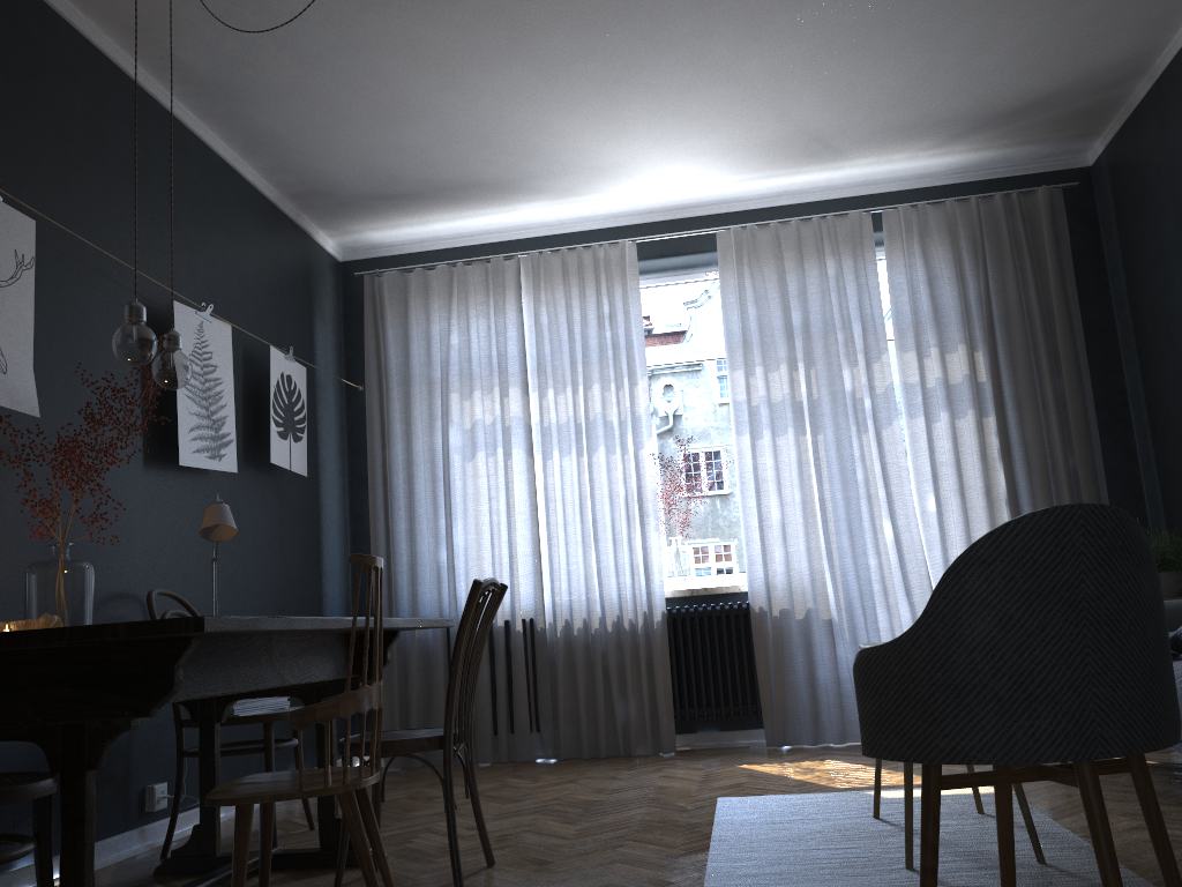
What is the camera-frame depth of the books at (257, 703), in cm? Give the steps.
Edges: (234, 704), (289, 701)
Actual span parallel to the image plane: about 20.1 cm
Span in pixels = sqrt((289 - 234)^2 + (704 - 701)^2) = 55 px
Focal length: about 1020 px
Distance = focal length * actual span / span in pixels = 1020 * 20.1 / 55 = 372.8 cm
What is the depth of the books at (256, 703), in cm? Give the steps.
Edges: (230, 704), (289, 704)
Actual span parallel to the image plane: about 21.4 cm
Span in pixels = 289 - 230 = 59 px
Distance = focal length * actual span / span in pixels = 1020 * 21.4 / 59 = 370.0 cm
